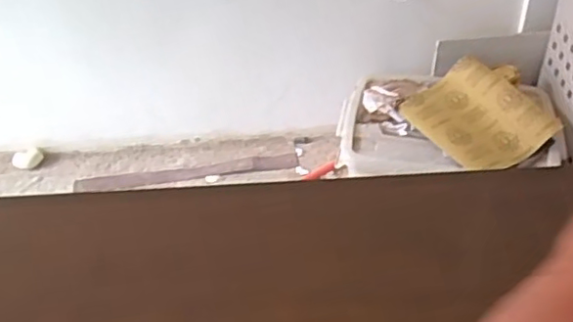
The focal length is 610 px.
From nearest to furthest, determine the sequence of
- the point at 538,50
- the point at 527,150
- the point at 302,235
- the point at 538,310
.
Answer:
the point at 538,310 → the point at 302,235 → the point at 527,150 → the point at 538,50

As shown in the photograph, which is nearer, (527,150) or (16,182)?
(527,150)

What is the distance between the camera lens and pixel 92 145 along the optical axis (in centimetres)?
174.2

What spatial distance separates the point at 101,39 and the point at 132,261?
40.66 inches

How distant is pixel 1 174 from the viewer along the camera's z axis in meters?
1.711

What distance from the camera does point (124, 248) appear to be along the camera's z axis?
65.1 cm

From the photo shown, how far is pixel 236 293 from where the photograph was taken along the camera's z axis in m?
0.614

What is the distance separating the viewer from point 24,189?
5.572 feet

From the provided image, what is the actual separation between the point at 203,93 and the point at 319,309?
115.0 cm

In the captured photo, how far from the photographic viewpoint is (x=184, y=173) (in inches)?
65.98

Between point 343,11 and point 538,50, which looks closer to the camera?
point 538,50

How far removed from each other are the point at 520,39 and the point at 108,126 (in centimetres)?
110.7

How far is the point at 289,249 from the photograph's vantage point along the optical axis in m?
0.644

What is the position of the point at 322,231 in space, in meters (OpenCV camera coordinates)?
(0.039, 0.077, 0.660)

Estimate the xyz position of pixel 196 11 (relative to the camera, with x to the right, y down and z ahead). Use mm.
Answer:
(-225, -372, 1510)

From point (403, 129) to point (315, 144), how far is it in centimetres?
42.7

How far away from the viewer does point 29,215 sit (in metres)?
0.706

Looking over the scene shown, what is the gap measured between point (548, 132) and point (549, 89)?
0.237 metres

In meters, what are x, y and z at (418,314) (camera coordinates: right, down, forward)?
(0.127, 0.148, 0.587)

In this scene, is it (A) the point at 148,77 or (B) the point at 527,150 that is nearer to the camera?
(B) the point at 527,150

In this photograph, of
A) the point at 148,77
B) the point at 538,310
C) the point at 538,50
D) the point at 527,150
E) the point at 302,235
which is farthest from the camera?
the point at 148,77

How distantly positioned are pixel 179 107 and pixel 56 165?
399mm

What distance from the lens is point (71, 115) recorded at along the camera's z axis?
1.656m
